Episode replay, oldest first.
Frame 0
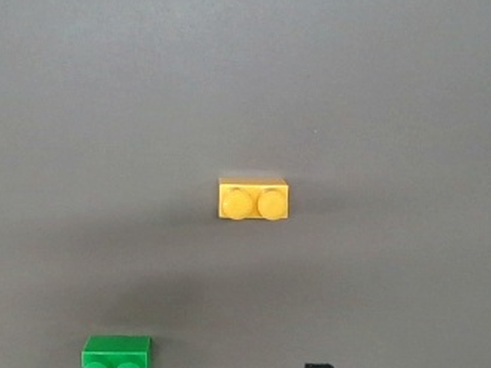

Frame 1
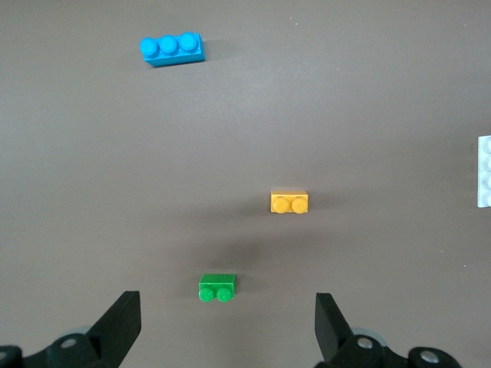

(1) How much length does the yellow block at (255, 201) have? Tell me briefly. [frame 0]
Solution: Looks like 6.2 cm.
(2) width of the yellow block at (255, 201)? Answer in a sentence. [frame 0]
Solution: That'd be about 3.3 cm.
